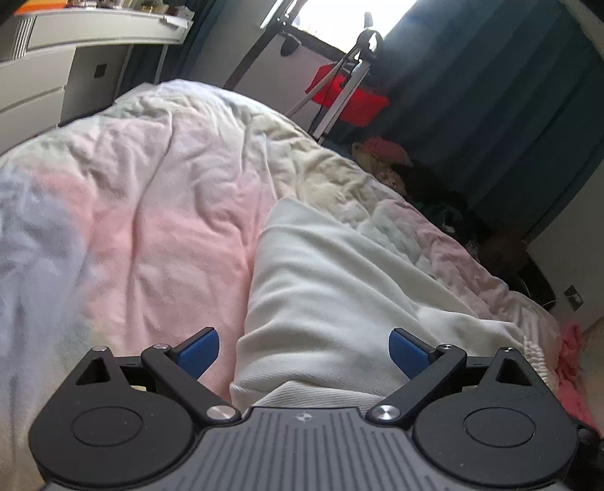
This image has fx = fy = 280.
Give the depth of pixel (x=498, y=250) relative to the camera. about 1526 millimetres
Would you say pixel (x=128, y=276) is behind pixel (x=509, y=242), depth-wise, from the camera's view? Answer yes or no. no
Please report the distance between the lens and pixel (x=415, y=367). about 111 millimetres
